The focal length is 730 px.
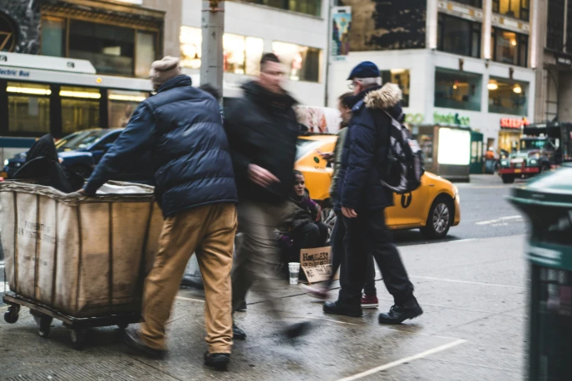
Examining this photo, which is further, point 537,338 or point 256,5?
point 256,5

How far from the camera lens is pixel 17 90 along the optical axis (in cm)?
1913

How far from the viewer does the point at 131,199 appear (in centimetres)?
472

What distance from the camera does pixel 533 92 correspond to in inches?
2164

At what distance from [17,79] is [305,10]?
2171 centimetres

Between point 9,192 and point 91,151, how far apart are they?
42.8 ft

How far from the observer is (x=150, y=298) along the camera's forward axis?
445cm

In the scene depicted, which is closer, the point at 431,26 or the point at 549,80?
the point at 431,26

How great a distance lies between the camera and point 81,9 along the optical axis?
28501 millimetres

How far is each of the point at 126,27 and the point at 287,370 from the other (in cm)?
2779

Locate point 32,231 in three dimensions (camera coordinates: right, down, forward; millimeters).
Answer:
(-1733, 278, 4974)

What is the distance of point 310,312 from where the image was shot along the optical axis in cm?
599

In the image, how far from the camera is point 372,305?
20.4 ft

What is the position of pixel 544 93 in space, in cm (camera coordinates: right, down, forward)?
(2009, -757, 5670)

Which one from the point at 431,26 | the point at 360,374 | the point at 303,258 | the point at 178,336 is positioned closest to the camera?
the point at 360,374

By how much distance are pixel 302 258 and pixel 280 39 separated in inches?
1194

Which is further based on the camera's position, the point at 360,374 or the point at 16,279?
the point at 16,279

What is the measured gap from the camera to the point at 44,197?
4.82 meters

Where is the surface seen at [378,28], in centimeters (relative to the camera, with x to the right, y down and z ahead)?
(613, -1071, 4815)

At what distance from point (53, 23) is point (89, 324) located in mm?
25512

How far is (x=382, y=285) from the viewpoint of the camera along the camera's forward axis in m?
7.39

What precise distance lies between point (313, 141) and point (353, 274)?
553 cm

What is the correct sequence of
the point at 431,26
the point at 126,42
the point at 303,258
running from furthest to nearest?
1. the point at 431,26
2. the point at 126,42
3. the point at 303,258
